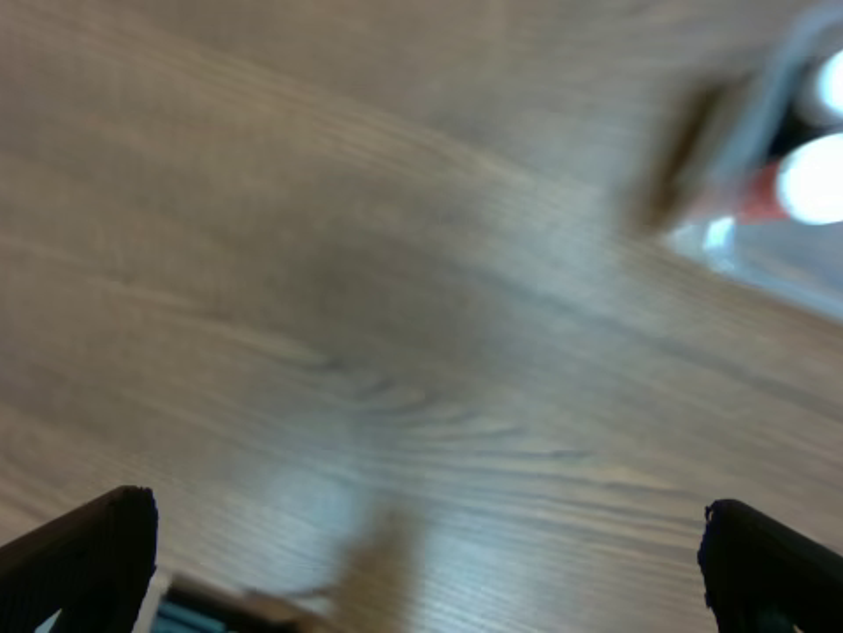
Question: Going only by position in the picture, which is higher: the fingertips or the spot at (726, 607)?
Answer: the fingertips

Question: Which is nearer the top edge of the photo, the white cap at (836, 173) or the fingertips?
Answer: the white cap at (836, 173)

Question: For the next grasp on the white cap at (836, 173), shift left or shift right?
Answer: right

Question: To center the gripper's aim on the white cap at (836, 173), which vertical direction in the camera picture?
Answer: up

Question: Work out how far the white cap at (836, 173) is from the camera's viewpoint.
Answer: 226 mm

